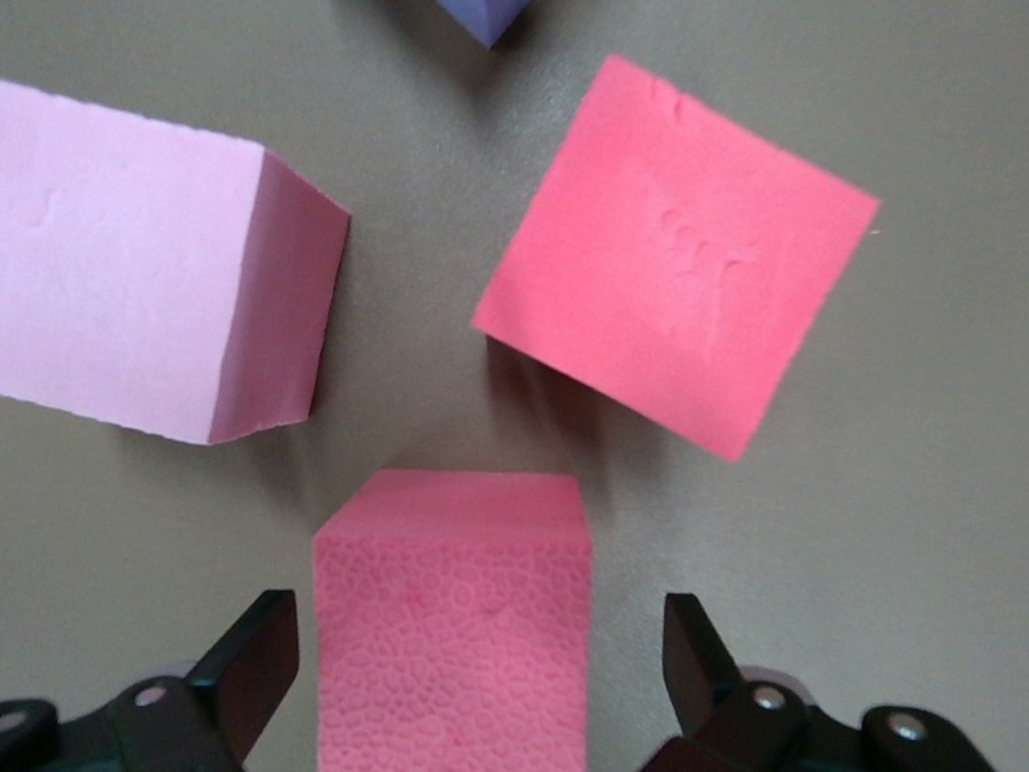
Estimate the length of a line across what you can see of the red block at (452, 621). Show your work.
True size ≈ 5.8 cm
Endpoints: (317, 621), (587, 621)
Apparent size = 587 - 317 = 270 px
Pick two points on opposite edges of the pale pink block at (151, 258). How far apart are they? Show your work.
True size ≈ 6.1 cm
Endpoints: (112, 421), (184, 126)
Apparent size = √((184 - 112)² + (421 - 126)²) = 304 px
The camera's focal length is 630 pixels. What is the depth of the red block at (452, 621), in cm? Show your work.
Distance from the camera = focal length × true size / apparent size = 630 × 5.8 / 270 = 13.5 cm
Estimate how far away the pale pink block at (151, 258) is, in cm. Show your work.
Distance from the camera = focal length × true size / apparent size = 630 × 6.1 / 304 = 12.6 cm
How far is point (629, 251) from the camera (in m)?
0.12
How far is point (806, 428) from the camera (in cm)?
18.7
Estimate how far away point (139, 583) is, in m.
0.19
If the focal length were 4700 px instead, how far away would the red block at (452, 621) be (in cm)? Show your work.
Distance from the camera = focal length × true size / apparent size = 4700 × 5.8 / 270 = 101.0 cm
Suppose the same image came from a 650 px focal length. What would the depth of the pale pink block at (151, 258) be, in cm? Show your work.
Distance from the camera = focal length × true size / apparent size = 650 × 6.1 / 304 = 13.0 cm
